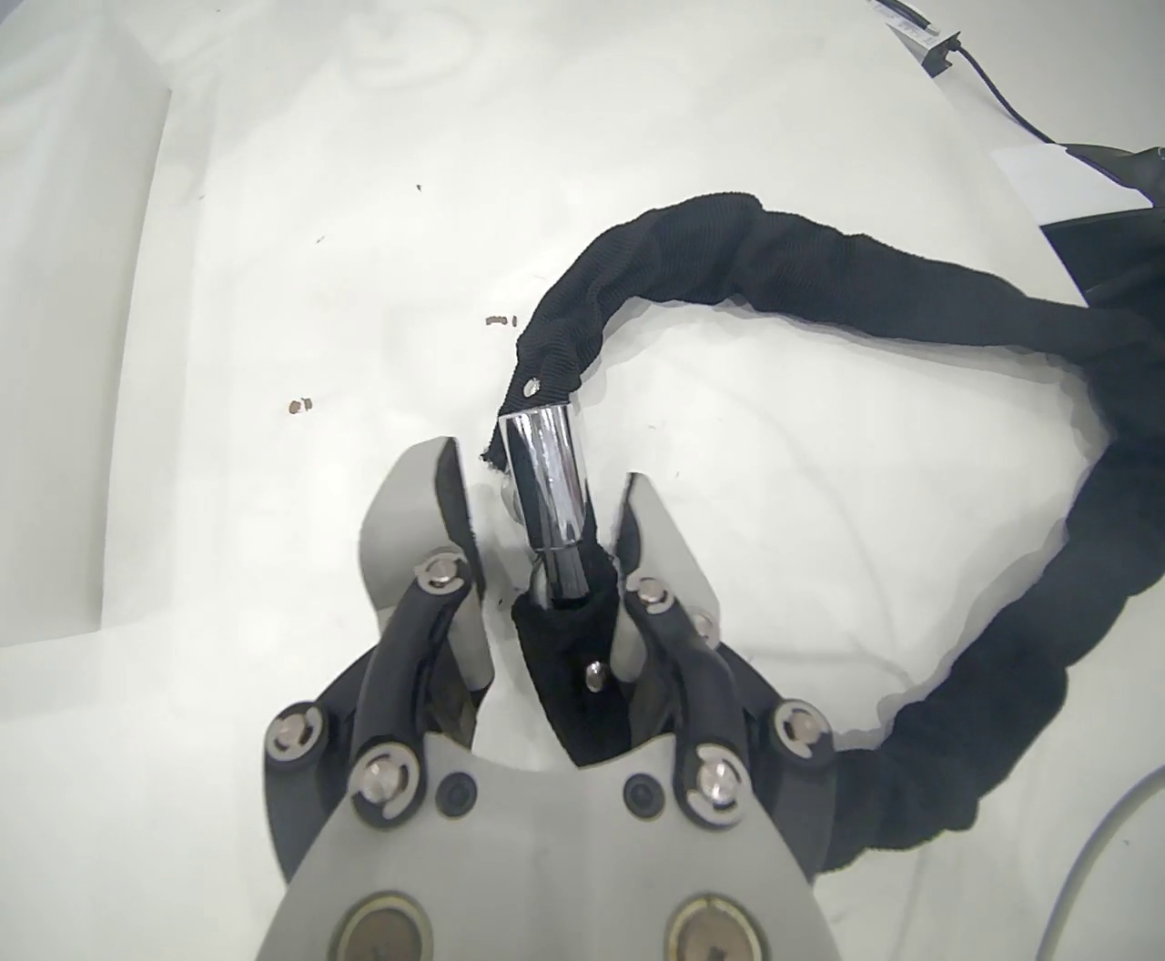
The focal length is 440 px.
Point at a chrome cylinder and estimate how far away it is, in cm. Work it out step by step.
Location: (548, 471)
Endpoints: (534, 408), (575, 600)
Size in the image = √((575 - 534)² + (600 - 408)²) = 196 px
Actual size ≈ 4.8 cm
Distance from the camera = focal length × actual size / size in the image = 440 × 4.8 / 196 = 10.8 cm
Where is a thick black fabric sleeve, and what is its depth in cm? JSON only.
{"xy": [952, 745], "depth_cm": 9.7}
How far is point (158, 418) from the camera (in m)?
0.164
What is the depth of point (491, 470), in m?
0.144
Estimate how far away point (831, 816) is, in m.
0.060
